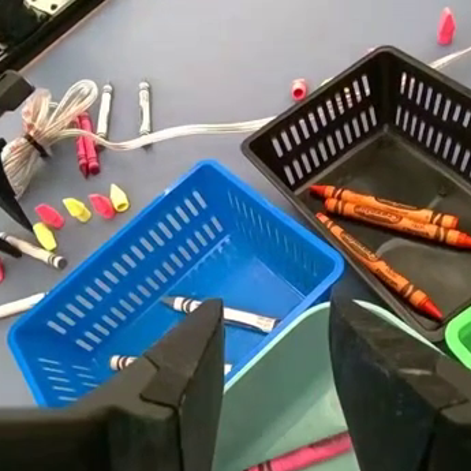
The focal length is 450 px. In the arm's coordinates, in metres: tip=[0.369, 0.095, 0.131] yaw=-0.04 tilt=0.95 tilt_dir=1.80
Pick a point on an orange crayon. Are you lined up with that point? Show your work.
Orange crayon: pixel (423, 306)
Going straight down, the gripper lands at: (356, 414)
Error right in the image ≈ 0.042 m
Error up in the image ≈ 0.050 m
Image right, in the arm's axes = (cos(yaw), sin(yaw)) = (cos(-0.04), sin(-0.04)) = (0.999, -0.040)
Image up, in the arm's axes = (-sin(yaw), cos(yaw)) = (0.040, 0.999)
Move = error right × image right + error up × image up = 0.042 × (0.999, -0.040) + 0.050 × (0.040, 0.999) = (0.044, 0.048) m
Target = tip + move = (0.369, 0.095) + (0.044, 0.048) = (0.413, 0.143) m
Length of the move = √(0.044² + 0.048²) = 0.065 m
Lined up (within 0.02 m)? 0.065 ≥ 0.02, so no
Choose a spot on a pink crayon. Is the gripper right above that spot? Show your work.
Pink crayon: pixel (320, 451)
Going straight down, the gripper lands at: (356, 414)
Error right in the image ≈ -0.017 m
Error up in the image ≈ -0.017 m
Image right, in the arm's axes = (cos(yaw), sin(yaw)) = (cos(-0.04), sin(-0.04)) = (0.999, -0.040)
Image up, in the arm's axes = (-sin(yaw), cos(yaw)) = (0.040, 0.999)
Move = error right × image right + error up × image up = -0.017 × (0.999, -0.040) + (-0.017) × (0.040, 0.999) = (-0.018, -0.016) m
Target = tip + move = (0.369, 0.095) + (-0.018, -0.016) = (0.351, 0.079) m
Length of the move = √((-0.018)² + (-0.016)²) = 0.024 m
Lined up (within 0.02 m)? 0.024 ≥ 0.02, so no
